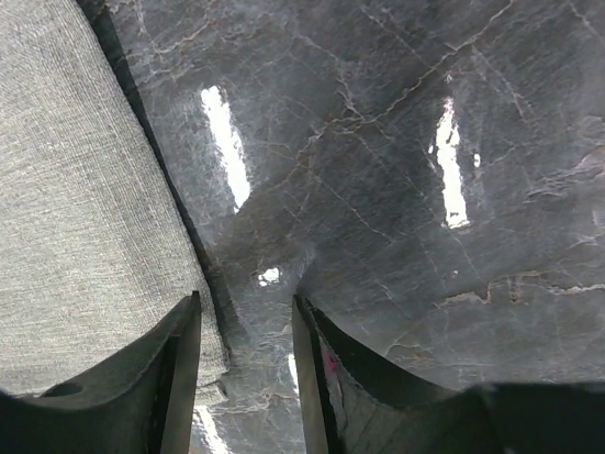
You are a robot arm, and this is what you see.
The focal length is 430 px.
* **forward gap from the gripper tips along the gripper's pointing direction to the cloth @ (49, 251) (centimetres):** 2.8
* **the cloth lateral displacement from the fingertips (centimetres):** left by 7.8
